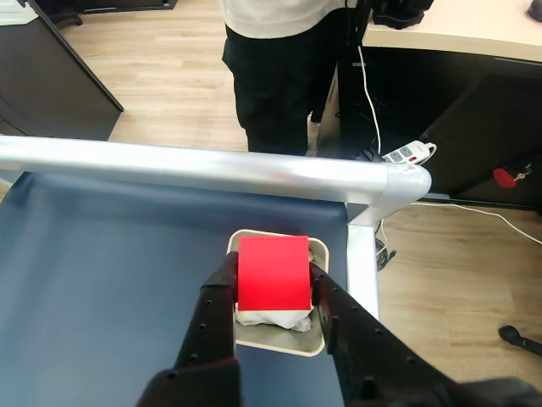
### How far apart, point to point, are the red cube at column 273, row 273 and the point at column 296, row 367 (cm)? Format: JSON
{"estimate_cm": 14}

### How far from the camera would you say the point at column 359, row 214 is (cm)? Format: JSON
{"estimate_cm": 21}

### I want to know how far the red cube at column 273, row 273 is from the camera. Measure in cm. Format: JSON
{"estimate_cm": 11}

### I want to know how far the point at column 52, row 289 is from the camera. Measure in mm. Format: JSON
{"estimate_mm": 231}

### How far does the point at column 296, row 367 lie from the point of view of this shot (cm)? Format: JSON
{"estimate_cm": 19}

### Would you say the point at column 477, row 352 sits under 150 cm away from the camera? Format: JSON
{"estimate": true}

